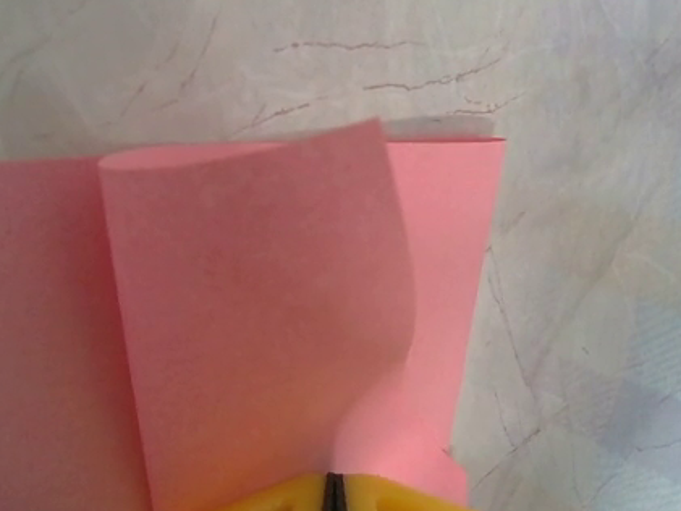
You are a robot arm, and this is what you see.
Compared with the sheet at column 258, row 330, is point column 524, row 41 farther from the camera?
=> Yes
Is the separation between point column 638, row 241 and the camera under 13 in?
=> Yes
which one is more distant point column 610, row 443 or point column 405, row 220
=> Point column 610, row 443
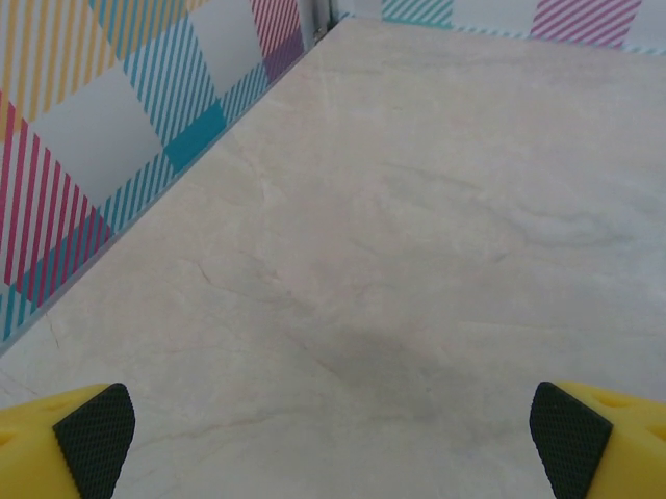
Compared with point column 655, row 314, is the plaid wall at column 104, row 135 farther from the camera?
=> Yes
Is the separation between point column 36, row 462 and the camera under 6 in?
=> Yes
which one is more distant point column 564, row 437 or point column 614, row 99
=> Point column 614, row 99
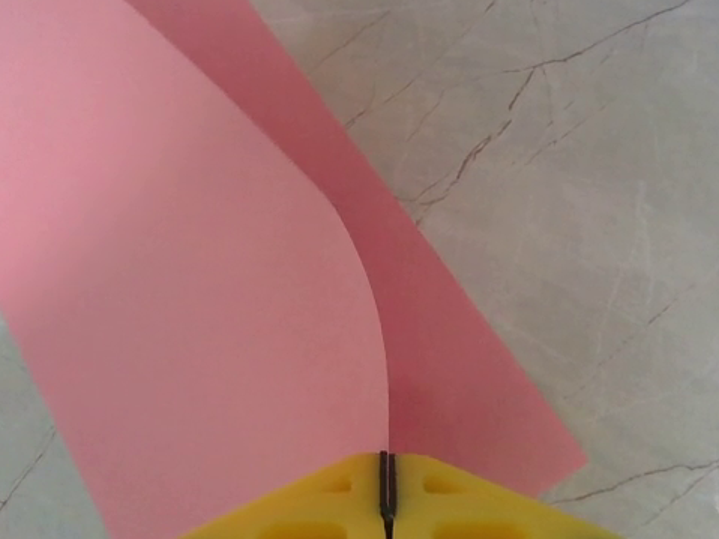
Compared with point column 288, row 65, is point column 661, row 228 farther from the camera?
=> No
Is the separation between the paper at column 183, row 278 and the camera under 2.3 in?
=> No
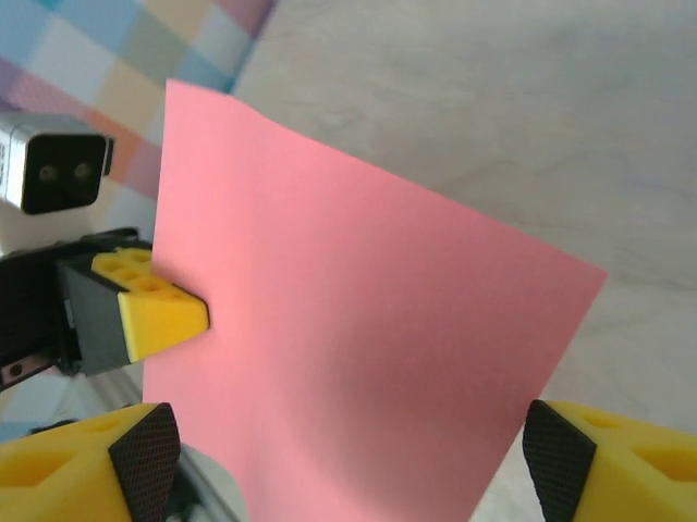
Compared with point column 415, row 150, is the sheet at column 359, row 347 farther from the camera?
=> No
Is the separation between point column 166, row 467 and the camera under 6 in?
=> Yes
